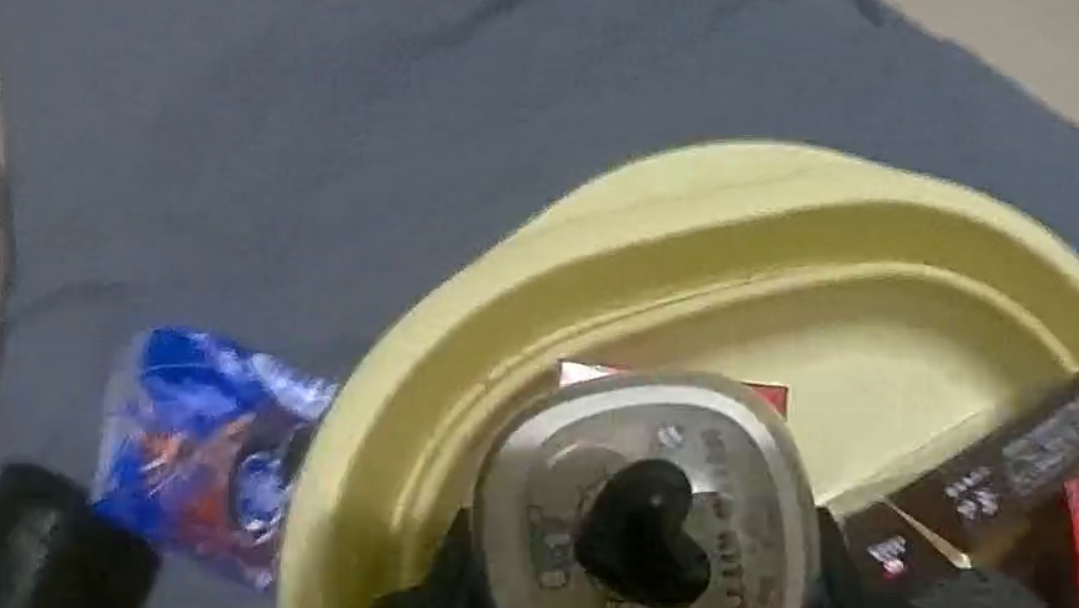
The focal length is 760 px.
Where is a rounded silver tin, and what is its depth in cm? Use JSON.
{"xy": [646, 535], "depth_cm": 8.8}
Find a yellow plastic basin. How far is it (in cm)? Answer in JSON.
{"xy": [894, 213], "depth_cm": 19.7}
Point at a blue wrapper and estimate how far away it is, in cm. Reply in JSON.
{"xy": [199, 451], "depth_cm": 17.3}
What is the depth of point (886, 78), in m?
0.262
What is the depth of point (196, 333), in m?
0.187
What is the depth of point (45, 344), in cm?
18.8
